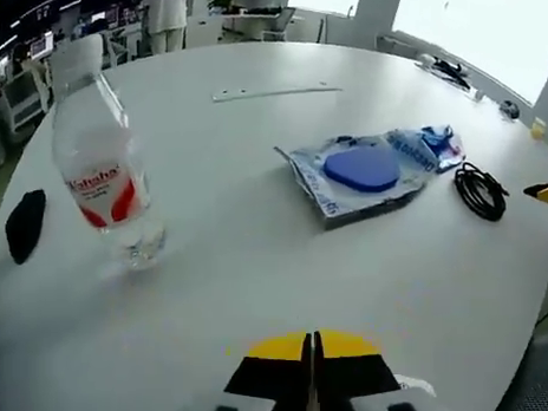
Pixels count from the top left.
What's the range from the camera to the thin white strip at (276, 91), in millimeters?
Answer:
459
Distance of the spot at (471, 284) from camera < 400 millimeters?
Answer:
yes
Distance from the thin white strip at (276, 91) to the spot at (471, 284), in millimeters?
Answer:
457
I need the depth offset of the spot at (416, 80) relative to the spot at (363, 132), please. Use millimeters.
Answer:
402
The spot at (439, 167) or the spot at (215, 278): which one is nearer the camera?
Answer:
spot at (215, 278)
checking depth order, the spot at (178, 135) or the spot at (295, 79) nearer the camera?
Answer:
spot at (178, 135)
